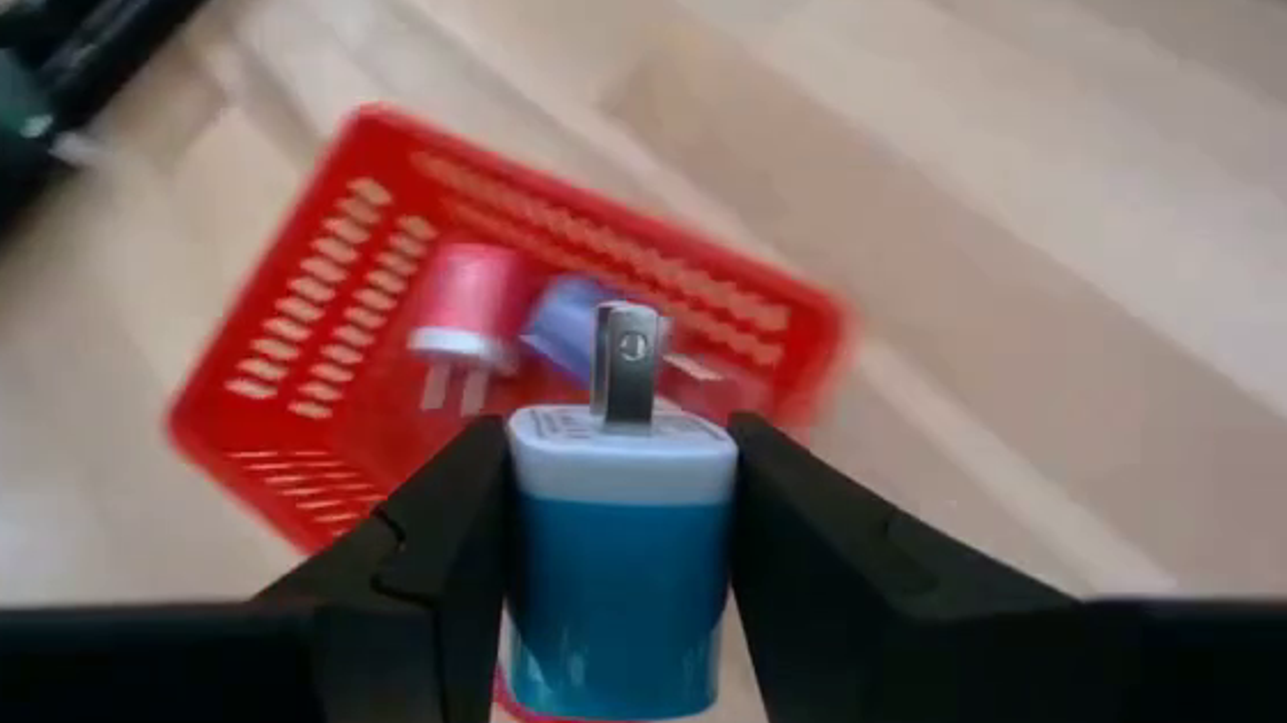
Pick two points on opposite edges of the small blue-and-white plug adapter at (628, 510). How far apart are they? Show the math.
Real span ≈ 2.4 cm
Edges: (519, 510), (730, 510)
Span in pixels = 730 - 519 = 211 px
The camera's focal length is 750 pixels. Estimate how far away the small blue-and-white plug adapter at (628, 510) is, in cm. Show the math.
Distance = focal length · real span / span in pixels = 750 · 2.4 / 211 = 8.5 cm
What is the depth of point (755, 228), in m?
0.232
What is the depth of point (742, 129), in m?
0.242
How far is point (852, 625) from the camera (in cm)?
6.5
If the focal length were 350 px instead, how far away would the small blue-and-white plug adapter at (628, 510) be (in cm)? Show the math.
Distance = focal length · real span / span in pixels = 350 · 2.4 / 211 = 4.0 cm
